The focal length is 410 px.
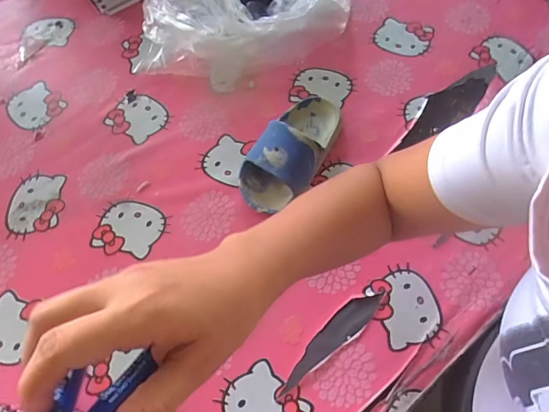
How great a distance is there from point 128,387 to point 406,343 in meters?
0.320

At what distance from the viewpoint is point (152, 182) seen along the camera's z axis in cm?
53.2

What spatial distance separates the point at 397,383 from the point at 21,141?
0.570m

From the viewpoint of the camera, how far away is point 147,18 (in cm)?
59.7

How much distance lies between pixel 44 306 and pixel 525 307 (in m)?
0.262

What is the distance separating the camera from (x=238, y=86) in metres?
0.598

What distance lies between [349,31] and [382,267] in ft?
1.202

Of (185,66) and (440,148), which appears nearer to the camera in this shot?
(440,148)

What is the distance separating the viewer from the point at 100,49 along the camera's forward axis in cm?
65.1

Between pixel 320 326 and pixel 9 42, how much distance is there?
651mm

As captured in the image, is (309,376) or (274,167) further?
(274,167)

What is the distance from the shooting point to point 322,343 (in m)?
0.440

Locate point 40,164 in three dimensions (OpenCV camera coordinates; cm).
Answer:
(-31.3, -5.6, 55.6)

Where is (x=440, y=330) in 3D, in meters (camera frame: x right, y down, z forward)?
(0.174, 0.131, 0.435)

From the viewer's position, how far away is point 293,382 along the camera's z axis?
16.72 inches

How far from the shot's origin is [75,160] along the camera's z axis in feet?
1.822

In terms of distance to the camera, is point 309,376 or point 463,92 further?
point 463,92

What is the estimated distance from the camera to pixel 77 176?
0.546m

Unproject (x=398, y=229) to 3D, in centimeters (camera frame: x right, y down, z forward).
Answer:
(10.5, 2.0, 35.0)

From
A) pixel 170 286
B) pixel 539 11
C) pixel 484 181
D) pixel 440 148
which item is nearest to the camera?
pixel 170 286

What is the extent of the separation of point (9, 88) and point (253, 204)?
424 mm

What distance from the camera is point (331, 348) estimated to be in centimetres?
43.6

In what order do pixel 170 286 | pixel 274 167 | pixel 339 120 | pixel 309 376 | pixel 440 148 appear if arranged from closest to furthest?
pixel 170 286
pixel 440 148
pixel 309 376
pixel 274 167
pixel 339 120
